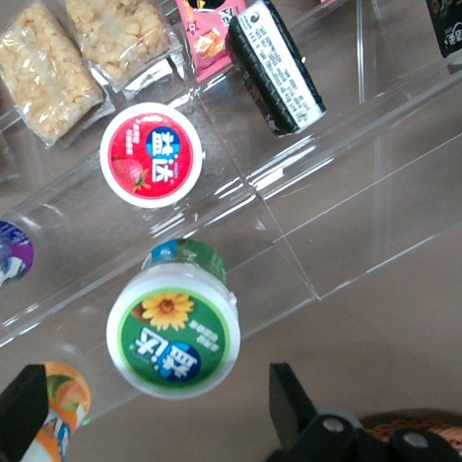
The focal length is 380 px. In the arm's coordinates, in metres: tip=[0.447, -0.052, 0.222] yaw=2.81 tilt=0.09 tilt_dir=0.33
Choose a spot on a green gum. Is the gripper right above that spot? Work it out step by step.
Green gum: at (173, 330)
Going straight down, the gripper lands at: (162, 365)
Offset right in the picture ~ 0.005 m
Offset up in the picture ~ 0.016 m
Picture right, in the arm's axes = (cos(yaw), sin(yaw)) = (cos(2.81), sin(2.81)) = (-0.946, 0.326)
Picture up, in the arm's axes = (-sin(yaw), cos(yaw)) = (-0.326, -0.946)
Move = offset right * picture right + offset up * picture up = 0.005 * (-0.946, 0.326) + 0.016 * (-0.326, -0.946) = (-0.010, -0.014) m
New position = tip + move = (0.447, -0.052) + (-0.010, -0.014) = (0.437, -0.066) m
Length of the move = sqrt((-0.010)**2 + (-0.014)**2) = 0.017 m
Lined up (within 0.02 m)? 0.017 < 0.02, so yes
